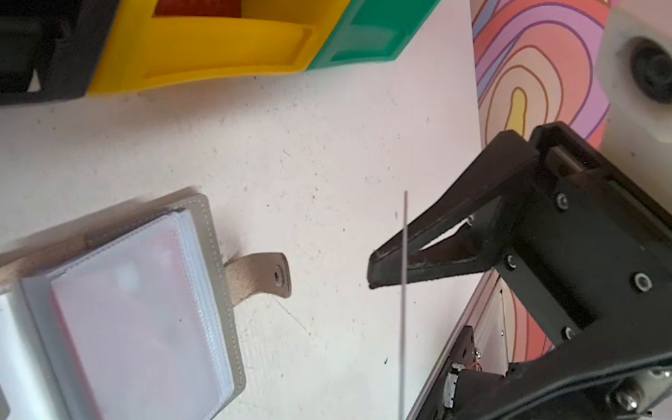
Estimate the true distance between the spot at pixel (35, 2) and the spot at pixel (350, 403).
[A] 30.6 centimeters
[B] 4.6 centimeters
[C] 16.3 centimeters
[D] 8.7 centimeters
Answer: [A] 30.6 centimeters
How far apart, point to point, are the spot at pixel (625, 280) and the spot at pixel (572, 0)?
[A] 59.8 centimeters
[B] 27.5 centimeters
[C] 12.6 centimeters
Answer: [A] 59.8 centimeters
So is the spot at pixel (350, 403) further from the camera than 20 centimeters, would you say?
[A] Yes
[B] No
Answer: [A] Yes
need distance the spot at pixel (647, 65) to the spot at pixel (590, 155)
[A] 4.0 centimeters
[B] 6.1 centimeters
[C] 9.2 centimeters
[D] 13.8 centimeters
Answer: [B] 6.1 centimeters
